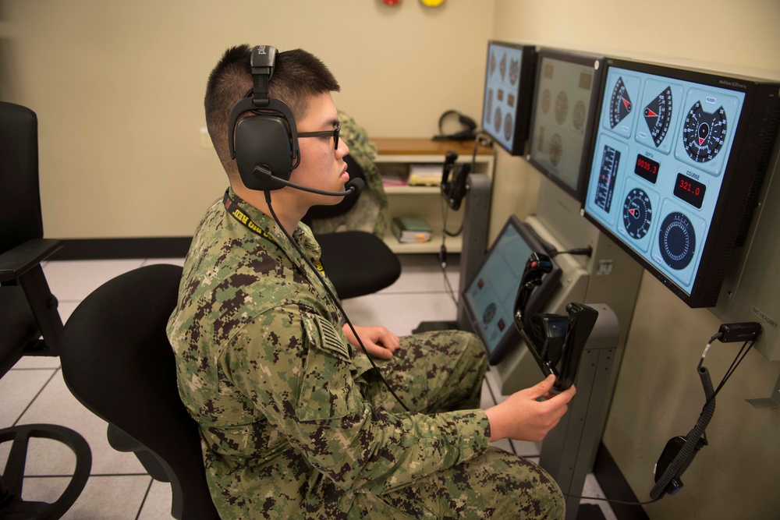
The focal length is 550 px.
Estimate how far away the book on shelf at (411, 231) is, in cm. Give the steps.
Edge pixels: (392, 229), (431, 230)
Actual size ≈ 22.8 cm
Size in pixels = sqrt((431 - 392)^2 + (230 - 229)^2) = 39 px
Distance = focal length * actual size / size in pixels = 550 * 22.8 / 39 = 321.5 cm
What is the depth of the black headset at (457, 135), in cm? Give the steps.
Edge pixels: (437, 125), (477, 125)
Actual size ≈ 22.7 cm
Size in pixels = 477 - 437 = 40 px
Distance = focal length * actual size / size in pixels = 550 * 22.7 / 40 = 312.1 cm
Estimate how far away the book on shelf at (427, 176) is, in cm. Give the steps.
Edge pixels: (408, 175), (442, 175)
Actual size ≈ 18.2 cm
Size in pixels = 442 - 408 = 34 px
Distance = focal length * actual size / size in pixels = 550 * 18.2 / 34 = 294.4 cm
